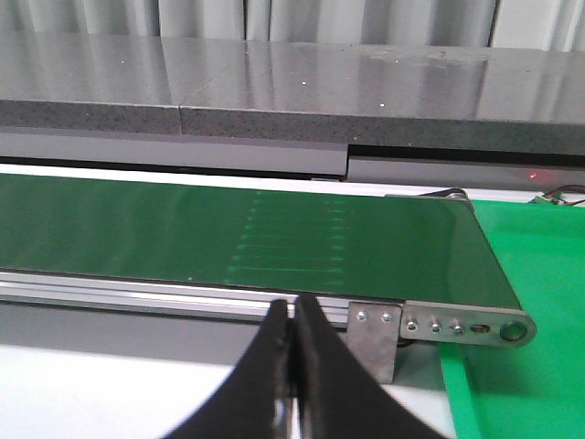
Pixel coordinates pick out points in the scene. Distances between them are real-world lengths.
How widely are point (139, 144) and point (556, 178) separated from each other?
55.7cm

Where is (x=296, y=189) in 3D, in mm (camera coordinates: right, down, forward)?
(1, -27, 590)

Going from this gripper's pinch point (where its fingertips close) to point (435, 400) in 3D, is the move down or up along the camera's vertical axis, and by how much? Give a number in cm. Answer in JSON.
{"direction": "down", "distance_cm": 9.8}

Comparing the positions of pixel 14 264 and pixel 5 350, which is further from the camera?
pixel 5 350

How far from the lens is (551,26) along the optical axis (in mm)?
1027

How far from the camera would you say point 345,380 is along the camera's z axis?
0.08 metres

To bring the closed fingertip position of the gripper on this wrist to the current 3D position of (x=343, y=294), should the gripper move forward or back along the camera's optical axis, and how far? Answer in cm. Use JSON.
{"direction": "forward", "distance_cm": 17.8}

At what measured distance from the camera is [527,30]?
104.4 centimetres

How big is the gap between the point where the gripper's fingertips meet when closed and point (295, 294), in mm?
181

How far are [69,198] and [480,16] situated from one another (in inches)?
39.77

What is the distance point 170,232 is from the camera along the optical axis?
1.189 ft

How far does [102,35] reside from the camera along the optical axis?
43.84 inches

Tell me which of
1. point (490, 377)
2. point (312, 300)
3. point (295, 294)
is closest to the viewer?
point (312, 300)

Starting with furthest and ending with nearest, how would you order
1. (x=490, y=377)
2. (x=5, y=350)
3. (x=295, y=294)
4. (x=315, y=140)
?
1. (x=315, y=140)
2. (x=5, y=350)
3. (x=490, y=377)
4. (x=295, y=294)

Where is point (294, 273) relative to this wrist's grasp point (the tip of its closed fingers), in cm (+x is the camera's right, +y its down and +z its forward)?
(-0.2, 1.3, 19.8)

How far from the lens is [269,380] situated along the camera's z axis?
0.252 ft

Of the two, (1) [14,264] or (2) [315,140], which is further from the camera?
(2) [315,140]

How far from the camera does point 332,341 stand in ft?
0.29

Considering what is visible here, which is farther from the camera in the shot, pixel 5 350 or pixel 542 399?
pixel 5 350

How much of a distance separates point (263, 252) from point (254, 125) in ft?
0.93

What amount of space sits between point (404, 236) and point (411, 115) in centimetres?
25.6

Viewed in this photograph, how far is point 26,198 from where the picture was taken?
412 mm

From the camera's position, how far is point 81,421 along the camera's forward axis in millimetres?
295

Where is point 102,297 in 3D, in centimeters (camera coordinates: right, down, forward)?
(-13.7, 6.2, 31.8)

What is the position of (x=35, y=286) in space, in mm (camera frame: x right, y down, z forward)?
(-184, 54, 318)

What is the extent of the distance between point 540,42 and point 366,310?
102.8 centimetres

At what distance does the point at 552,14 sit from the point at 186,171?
0.92 meters
